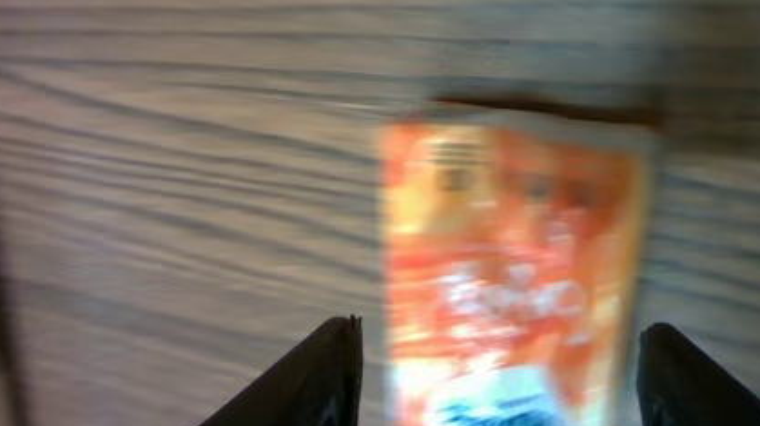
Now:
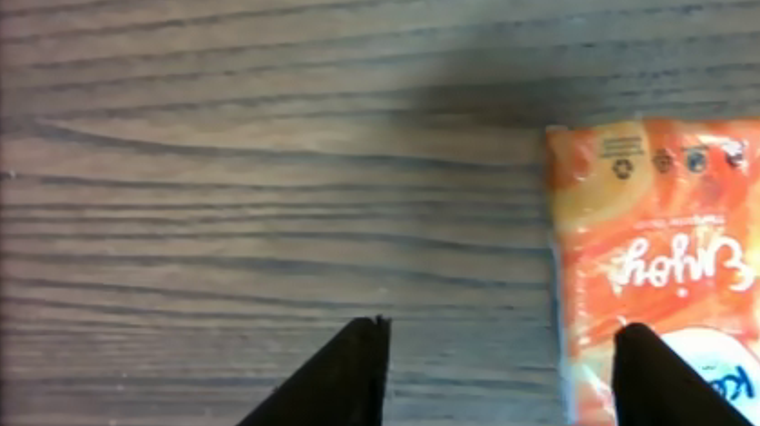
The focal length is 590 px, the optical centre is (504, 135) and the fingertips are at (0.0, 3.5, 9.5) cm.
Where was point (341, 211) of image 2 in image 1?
[249, 185]
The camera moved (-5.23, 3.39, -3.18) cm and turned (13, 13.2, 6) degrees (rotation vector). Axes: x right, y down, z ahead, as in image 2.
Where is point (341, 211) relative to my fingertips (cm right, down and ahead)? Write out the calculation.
Same point in image 1: (249, 185)
Lens distortion: small
Without the rotation = (249, 185) rotated by (-13, -13.2, -6) degrees = (61, 384)
Shift in x = 61 - 341 = -280 px
Pixels from centre = 61 - 504 = -443 px
Depth = (focal length · move right - pixels from centre · move ahead) / shift = (590 · (-5.23) - (-443) · (-3.18)) / (-280) = (-3085.7 - 1408.74) / (-280) = -4494.44 / (-280) = 16.1 cm
Right of the camera = (x - centre x) · depth / focal length = (341 - 504) · 16.1 / 590 = -4.4 cm
Down from the camera = (y - centre y) · depth / focal length = (211 - 135) · 16.1 / 590 = 2.1 cm
From the fingertips = (right, down, depth) - fingertips = (-4.4, 2.1, 16.1) - (0.0, 3.5, 9.5) = (-4.4, -1.4, 6.6) cm
Between the fingers? no
